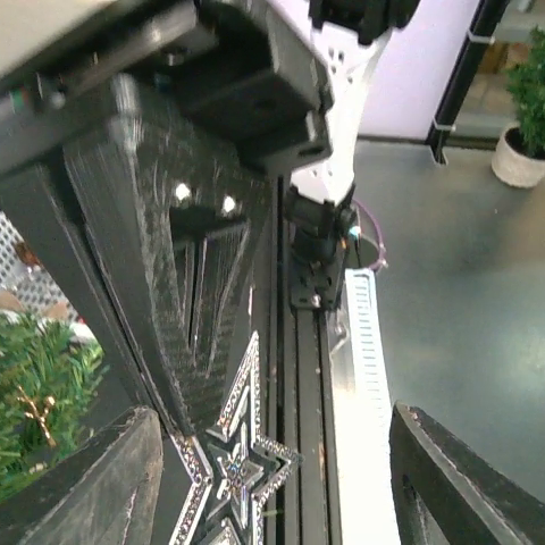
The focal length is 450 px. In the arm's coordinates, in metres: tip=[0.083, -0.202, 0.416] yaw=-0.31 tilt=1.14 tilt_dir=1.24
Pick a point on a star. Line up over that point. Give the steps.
Star: pixel (254, 464)
Spot straight below the gripper: (266, 500)
Error right in the picture ≈ -0.005 m
Error up in the picture ≈ 0.011 m
Picture right, in the arm's axes = (cos(yaw), sin(yaw)) = (cos(-0.31), sin(-0.31)) = (0.952, -0.305)
Picture up, in the arm's axes = (-sin(yaw), cos(yaw)) = (0.305, 0.952)
Move = error right × picture right + error up × picture up = -0.005 × (0.952, -0.305) + 0.011 × (0.305, 0.952) = (-0.001, 0.012) m
Goal = tip + move = (0.083, -0.202) + (-0.001, 0.012) = (0.082, -0.190) m
Distance to move = √((-0.001)² + 0.012²) = 0.012 m
Lined up before moving (within 0.02 m)? 0.012 < 0.02, so yes
